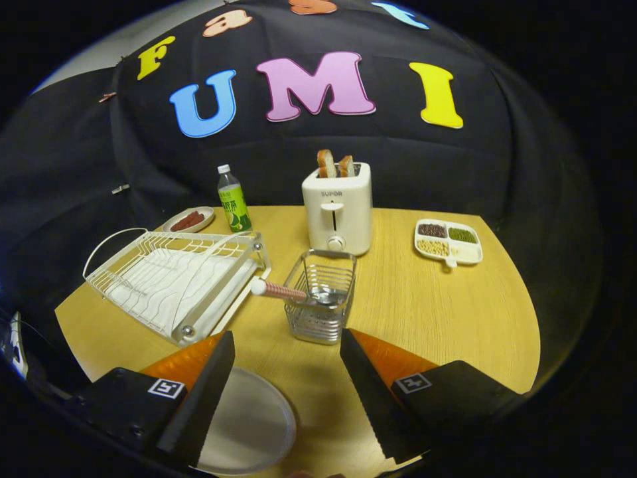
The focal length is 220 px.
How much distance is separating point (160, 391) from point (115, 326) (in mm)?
421

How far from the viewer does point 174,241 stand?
1.799 feet

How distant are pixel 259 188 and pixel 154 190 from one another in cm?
59.1

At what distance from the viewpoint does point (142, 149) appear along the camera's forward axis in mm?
715

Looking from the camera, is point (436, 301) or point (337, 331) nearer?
point (337, 331)

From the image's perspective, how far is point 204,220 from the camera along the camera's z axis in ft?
2.013

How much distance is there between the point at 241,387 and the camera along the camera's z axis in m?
0.184

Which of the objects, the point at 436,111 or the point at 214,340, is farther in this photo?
the point at 436,111

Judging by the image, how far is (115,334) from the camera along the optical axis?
0.235 metres

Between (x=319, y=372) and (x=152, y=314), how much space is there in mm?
311

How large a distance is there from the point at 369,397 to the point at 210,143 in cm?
89.9

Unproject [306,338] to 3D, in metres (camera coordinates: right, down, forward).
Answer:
(-0.011, 0.147, 0.253)

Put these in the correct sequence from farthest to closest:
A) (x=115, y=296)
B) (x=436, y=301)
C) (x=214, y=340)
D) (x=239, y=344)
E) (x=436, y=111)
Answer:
(x=436, y=111) > (x=115, y=296) > (x=436, y=301) > (x=239, y=344) > (x=214, y=340)

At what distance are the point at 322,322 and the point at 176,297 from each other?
0.287 meters

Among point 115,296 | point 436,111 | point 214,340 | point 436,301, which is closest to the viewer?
point 214,340

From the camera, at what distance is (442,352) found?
8.14 inches

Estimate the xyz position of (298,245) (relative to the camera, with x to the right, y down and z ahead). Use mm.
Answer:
(-45, 18, 483)

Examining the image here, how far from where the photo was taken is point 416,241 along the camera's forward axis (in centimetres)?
42.7

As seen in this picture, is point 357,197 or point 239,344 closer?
point 239,344

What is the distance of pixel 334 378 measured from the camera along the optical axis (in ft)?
0.660

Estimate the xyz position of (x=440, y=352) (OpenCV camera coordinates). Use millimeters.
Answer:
(163, 159, 207)

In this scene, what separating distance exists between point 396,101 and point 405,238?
1.600ft

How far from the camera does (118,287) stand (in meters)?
0.353
